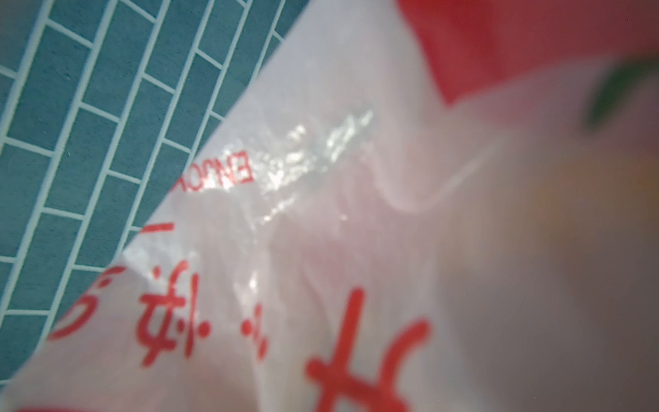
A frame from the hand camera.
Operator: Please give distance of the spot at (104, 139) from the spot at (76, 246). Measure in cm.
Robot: 13.4 cm
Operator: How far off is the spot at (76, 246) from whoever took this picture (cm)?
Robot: 29.8 cm
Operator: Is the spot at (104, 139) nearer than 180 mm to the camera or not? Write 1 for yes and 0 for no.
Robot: 0
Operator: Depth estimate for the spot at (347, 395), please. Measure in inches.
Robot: 2.9 in
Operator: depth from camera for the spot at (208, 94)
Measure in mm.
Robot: 346 mm
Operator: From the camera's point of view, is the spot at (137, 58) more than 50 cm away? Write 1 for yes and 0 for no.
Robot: 0
